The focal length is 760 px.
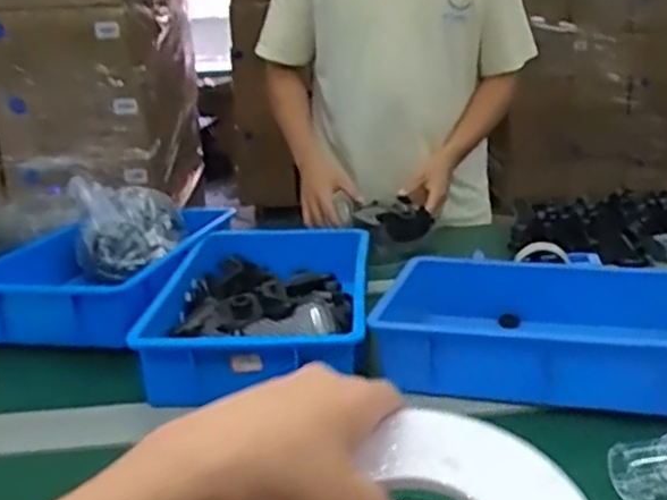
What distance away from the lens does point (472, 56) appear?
60.24 inches

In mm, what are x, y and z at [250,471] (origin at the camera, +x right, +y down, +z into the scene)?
(-36, 96, 344)

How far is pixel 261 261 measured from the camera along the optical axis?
4.082ft

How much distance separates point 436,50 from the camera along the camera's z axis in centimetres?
153.4

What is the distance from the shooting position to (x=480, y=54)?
1524 mm

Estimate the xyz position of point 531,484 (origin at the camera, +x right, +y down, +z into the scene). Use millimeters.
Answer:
(107, 126, 415)

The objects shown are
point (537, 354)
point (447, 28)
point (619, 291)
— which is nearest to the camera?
point (537, 354)

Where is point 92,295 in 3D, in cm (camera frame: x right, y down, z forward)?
(-32.0, 5.8, 104.0)

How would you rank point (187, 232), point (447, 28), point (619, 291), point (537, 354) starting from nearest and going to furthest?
point (537, 354) → point (619, 291) → point (187, 232) → point (447, 28)

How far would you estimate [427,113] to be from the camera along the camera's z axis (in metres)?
1.632

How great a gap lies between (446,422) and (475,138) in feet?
3.845

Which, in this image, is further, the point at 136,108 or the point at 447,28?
the point at 136,108

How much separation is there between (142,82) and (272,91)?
37.67 inches

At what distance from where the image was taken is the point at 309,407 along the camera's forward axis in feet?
1.270

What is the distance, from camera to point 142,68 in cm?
234.6

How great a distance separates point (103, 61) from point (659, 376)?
1802 mm

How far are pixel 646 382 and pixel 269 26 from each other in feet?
3.360

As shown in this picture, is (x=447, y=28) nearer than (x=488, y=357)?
No

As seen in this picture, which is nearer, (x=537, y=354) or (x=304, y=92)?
(x=537, y=354)

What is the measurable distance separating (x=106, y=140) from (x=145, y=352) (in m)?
1.589

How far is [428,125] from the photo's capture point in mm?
1643

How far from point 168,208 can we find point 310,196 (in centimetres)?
30.5

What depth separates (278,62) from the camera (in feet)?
5.267
